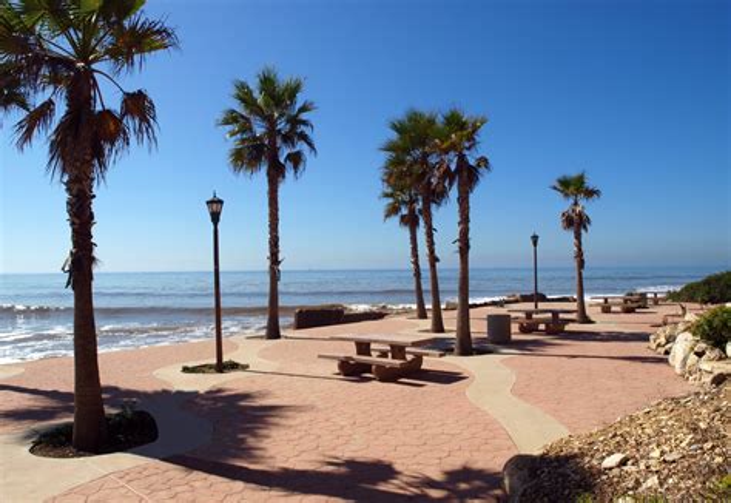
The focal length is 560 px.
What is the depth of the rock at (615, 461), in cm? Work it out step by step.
Edges: (600, 465), (627, 456)
Physical size ≈ 23.5 cm
Size in the image = √((627 - 600)² + (465 - 456)²) = 28 px
Depth = focal length · physical size / size in the image = 560 · 23.5 / 28 = 470.0 cm
